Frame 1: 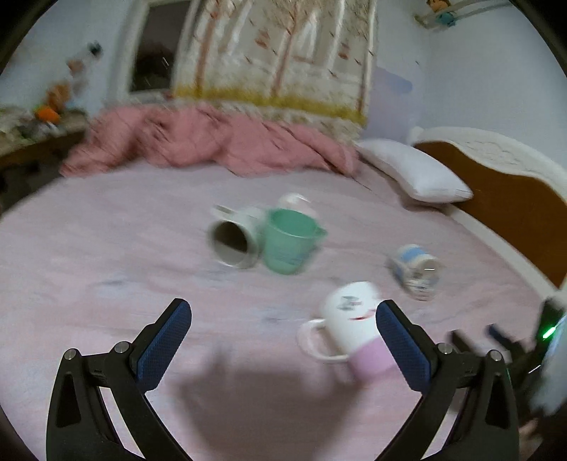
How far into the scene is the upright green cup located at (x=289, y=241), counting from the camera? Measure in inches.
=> 12.7
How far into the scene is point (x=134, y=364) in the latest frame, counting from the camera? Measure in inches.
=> 2.1
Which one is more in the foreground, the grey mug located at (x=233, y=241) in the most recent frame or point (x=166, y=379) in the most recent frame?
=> point (x=166, y=379) in the most recent frame
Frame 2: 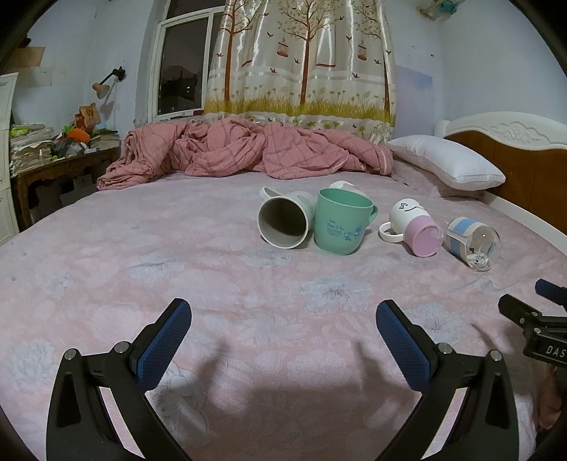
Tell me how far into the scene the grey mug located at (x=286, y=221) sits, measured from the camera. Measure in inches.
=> 15.2
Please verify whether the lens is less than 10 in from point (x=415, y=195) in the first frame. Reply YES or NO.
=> NO
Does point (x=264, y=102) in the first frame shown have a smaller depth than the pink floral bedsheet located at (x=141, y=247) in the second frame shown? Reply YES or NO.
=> NO
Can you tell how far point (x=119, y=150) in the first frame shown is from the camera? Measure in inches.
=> 27.1
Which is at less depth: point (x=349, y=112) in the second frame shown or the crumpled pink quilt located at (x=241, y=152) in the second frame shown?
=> crumpled pink quilt located at (x=241, y=152) in the second frame shown
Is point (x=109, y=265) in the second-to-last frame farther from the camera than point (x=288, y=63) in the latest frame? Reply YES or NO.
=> NO
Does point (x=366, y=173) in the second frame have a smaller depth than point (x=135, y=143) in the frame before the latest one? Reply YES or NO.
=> NO
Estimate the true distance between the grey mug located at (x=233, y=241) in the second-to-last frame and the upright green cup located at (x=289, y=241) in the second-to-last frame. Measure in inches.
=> 4.6
